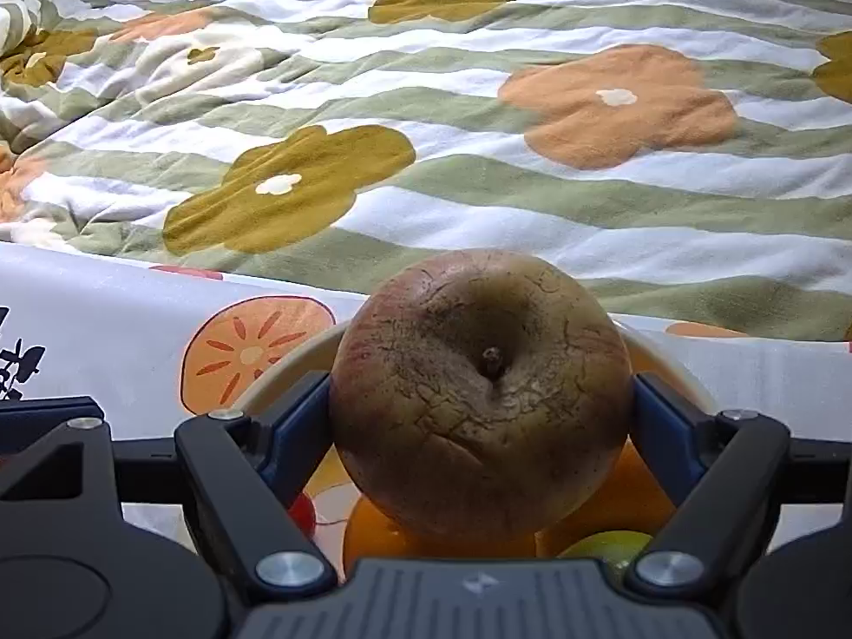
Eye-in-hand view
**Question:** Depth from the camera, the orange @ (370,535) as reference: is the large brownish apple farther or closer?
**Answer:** Closer

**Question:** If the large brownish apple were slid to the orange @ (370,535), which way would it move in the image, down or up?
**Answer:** Down

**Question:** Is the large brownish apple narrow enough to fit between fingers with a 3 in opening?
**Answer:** Yes

